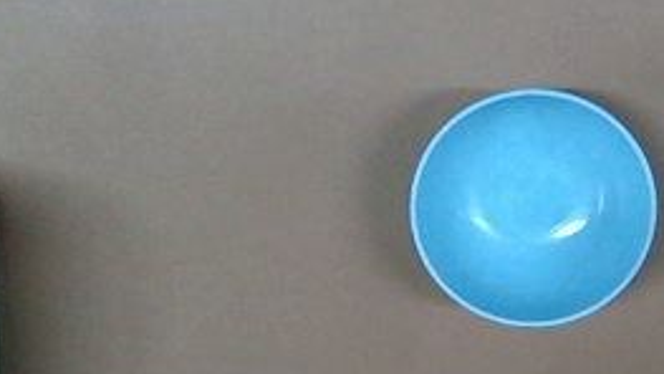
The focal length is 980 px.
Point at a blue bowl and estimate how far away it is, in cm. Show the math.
Pixel: (533, 185)
Edge pixels: (412, 207), (655, 207)
Apparent span = 655 - 412 = 243 px
Physical span ≈ 13.5 cm
Depth = focal length · physical span / apparent span = 980 · 13.5 / 243 = 54.4 cm
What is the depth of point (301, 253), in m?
0.599
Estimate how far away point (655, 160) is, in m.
0.585
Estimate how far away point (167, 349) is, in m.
0.610
